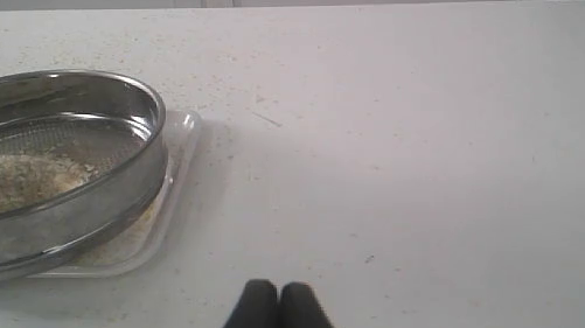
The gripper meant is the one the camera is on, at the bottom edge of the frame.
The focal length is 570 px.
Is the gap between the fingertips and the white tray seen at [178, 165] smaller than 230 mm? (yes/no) No
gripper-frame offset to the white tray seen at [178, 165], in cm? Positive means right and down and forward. (-7.3, 7.7, 31.2)
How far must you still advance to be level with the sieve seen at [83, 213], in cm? 21.2
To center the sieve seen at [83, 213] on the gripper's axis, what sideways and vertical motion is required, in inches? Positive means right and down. (-4.4, 2.8)
